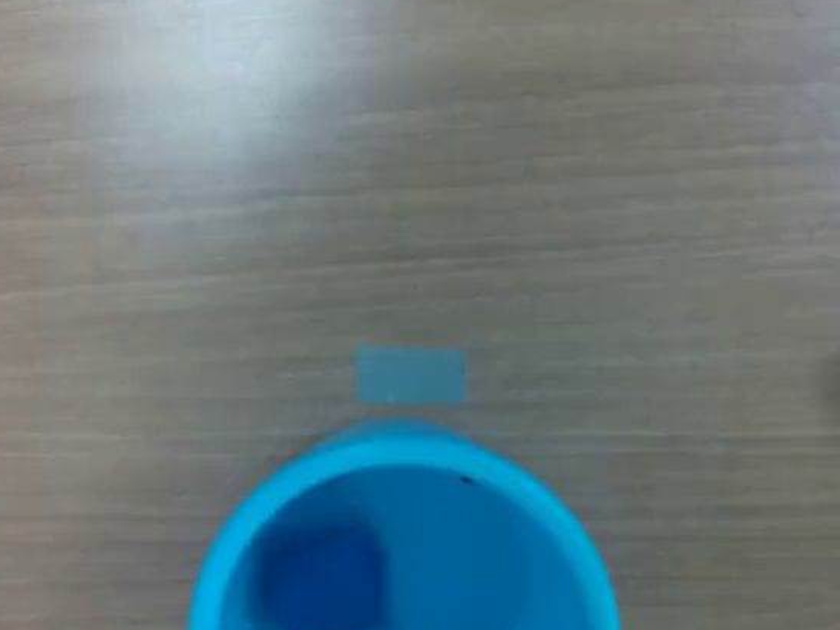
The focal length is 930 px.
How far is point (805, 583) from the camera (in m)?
0.289
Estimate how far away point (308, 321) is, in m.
0.284
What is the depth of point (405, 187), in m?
0.279
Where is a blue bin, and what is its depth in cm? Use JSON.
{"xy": [497, 627], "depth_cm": 27.7}
